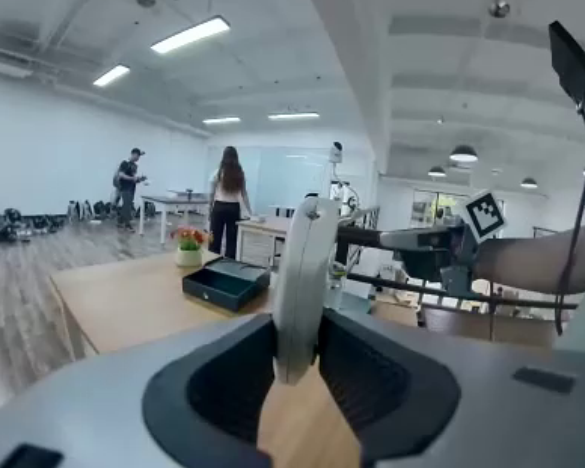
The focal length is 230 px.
distance camera the spot at x=400, y=3
Its depth is about 1.86 m.

Checking: how far is the spot at x=169, y=154 from my camera right now?
I'd say 5.64 m.

Which one is less deep in the scene, the spot at x=439, y=65 or the spot at x=288, y=101?
That's the spot at x=439, y=65.

